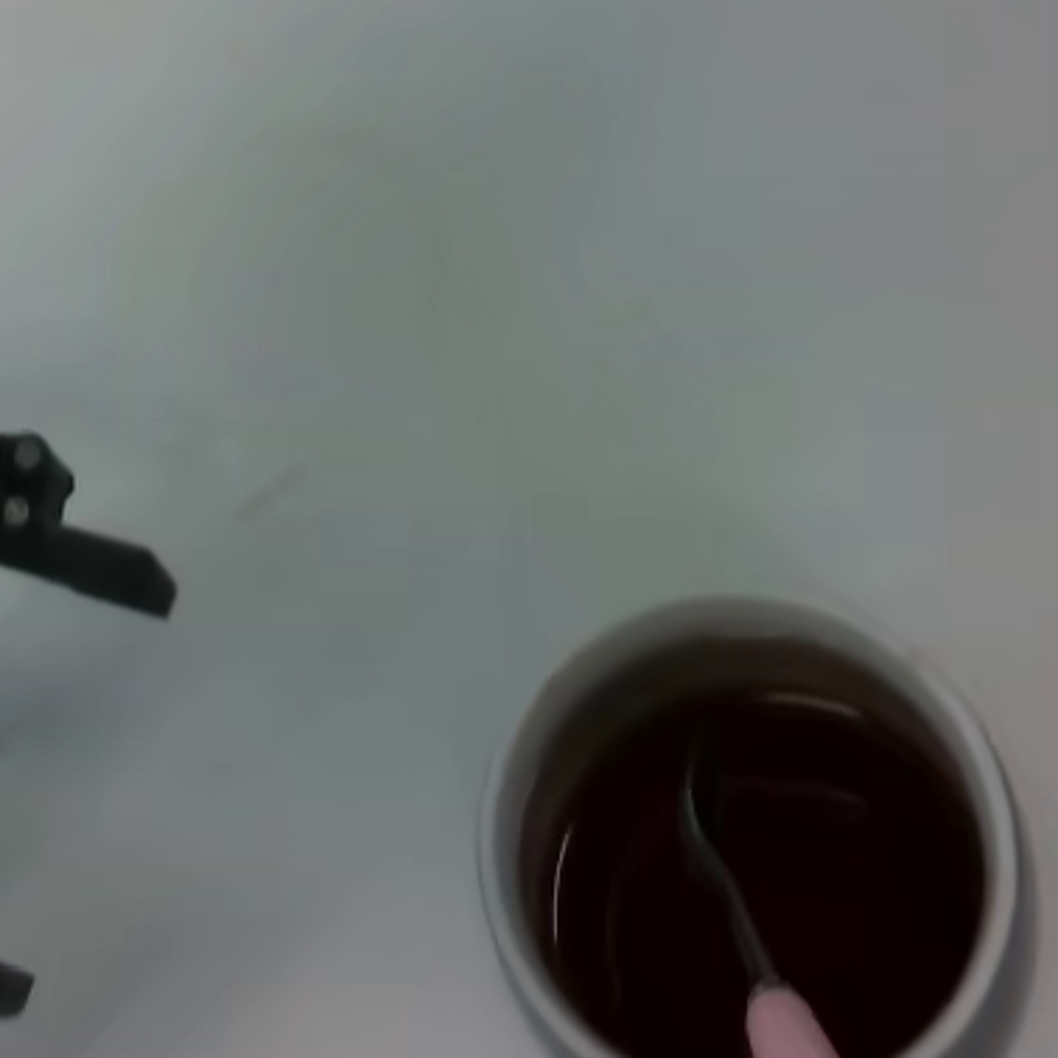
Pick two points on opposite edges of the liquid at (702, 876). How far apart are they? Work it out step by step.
Actual size ≈ 7.9 cm
Opposite edges: (544, 876), (981, 876)
Size in the image = 981 − 544 = 437 px
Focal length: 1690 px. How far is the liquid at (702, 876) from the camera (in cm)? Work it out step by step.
Depth = focal length × actual size ÷ size in the image = 1690 × 7.9 ÷ 437 = 30.6 cm
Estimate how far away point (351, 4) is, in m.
0.449
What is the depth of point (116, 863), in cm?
36.5
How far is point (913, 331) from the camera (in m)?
0.373
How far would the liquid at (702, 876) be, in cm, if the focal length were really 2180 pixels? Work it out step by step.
Depth = focal length × actual size ÷ size in the image = 2180 × 7.9 ÷ 437 = 39.4 cm
